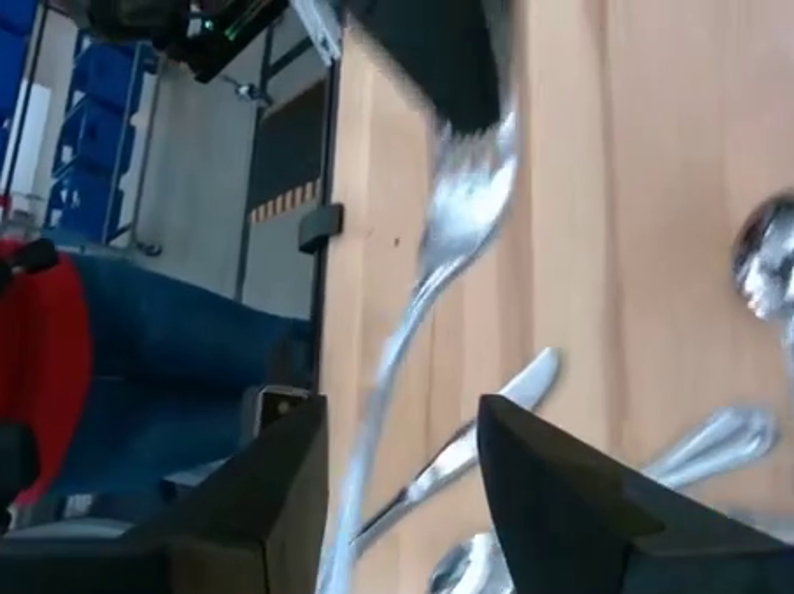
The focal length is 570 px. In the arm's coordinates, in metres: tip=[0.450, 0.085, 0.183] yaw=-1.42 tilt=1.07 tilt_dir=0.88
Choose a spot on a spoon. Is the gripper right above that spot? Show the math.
Spoon: pixel (791, 247)
Spot straight below the gripper: (742, 473)
Error right in the image: about 0.037 m
Error up in the image: about 0.079 m
Image right, in the arm's axes = (cos(yaw), sin(yaw)) = (cos(-1.42), sin(-1.42)) = (0.150, -0.989)
Image up, in the arm's axes = (-sin(yaw), cos(yaw)) = (0.989, 0.150)
Move = error right * image right + error up * image up = 0.037 * (0.150, -0.989) + 0.079 * (0.989, 0.150) = (0.084, -0.025) m
Target = tip + move = (0.450, 0.085) + (0.084, -0.025) = (0.534, 0.060) m
Distance to move = sqrt(0.084^2 + (-0.025)^2) = 0.088 m
Lined up (within 0.02 m)? 0.088 >= 0.02, so no
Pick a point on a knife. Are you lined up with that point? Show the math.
Knife: pixel (545, 368)
Spot straight below the gripper: (742, 473)
Error right in the image: about -0.074 m
Error up in the image: about 0.057 m
Image right, in the arm's axes = (cos(yaw), sin(yaw)) = (cos(-1.42), sin(-1.42)) = (0.150, -0.989)
Image up, in the arm's axes = (-sin(yaw), cos(yaw)) = (0.989, 0.150)
Move = error right * image right + error up * image up = -0.074 * (0.150, -0.989) + 0.057 * (0.989, 0.150) = (0.045, 0.082) m
Target = tip + move = (0.450, 0.085) + (0.045, 0.082) = (0.495, 0.167) m
Distance to move = sqrt(0.045^2 + 0.082^2) = 0.094 m
Lined up (within 0.02 m)? 0.094 >= 0.02, so no
